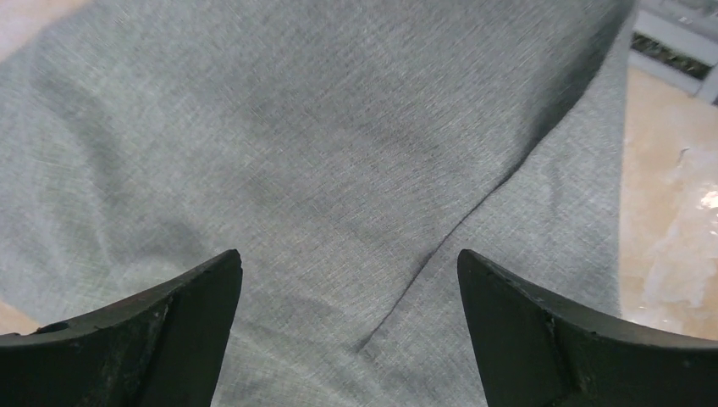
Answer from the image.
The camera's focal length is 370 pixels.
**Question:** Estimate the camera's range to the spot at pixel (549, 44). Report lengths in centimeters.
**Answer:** It's roughly 17.4 centimeters from the lens.

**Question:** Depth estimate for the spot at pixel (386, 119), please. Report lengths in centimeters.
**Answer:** I'd say 19.4 centimeters.

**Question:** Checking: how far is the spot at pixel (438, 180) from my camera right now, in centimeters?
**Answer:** Its depth is about 19.9 centimeters.

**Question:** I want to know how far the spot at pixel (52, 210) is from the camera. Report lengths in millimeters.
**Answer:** Approximately 239 millimeters.

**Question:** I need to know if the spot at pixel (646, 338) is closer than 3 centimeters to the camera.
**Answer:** No

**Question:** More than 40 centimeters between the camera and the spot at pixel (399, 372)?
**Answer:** No

